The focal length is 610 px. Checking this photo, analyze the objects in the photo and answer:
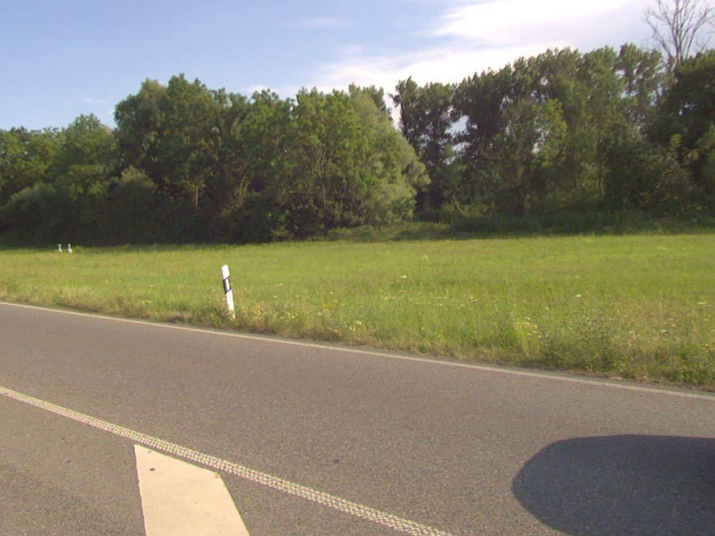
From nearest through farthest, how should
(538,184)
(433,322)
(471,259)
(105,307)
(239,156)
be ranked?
(433,322) → (105,307) → (471,259) → (538,184) → (239,156)

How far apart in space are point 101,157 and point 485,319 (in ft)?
223

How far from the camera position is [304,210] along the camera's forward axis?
53074 mm

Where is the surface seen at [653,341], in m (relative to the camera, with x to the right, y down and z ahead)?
(3.37, 0.81, 7.51)

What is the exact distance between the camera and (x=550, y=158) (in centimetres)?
4537

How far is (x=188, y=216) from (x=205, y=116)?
10.1m

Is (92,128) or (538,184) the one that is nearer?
(538,184)

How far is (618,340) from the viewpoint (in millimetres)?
7108

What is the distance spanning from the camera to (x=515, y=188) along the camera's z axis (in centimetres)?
4584

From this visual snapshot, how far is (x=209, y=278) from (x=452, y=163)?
35.9 meters

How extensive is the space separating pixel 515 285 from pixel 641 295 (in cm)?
273

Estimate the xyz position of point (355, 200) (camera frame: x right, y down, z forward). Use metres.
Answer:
(-0.23, -5.80, 53.27)

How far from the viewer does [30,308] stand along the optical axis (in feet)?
42.3

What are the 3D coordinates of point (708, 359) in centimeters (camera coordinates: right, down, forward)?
(364, 92, 691)

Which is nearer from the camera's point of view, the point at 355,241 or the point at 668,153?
the point at 668,153

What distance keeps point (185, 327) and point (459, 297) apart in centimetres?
539

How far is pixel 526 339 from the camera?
7788 millimetres

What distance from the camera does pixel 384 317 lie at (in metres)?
9.59

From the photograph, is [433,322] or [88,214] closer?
[433,322]

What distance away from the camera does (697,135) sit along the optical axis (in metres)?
44.4

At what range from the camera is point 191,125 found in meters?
58.3

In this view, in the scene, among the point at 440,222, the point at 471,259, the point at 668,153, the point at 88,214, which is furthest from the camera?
the point at 88,214

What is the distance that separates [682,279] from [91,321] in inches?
481
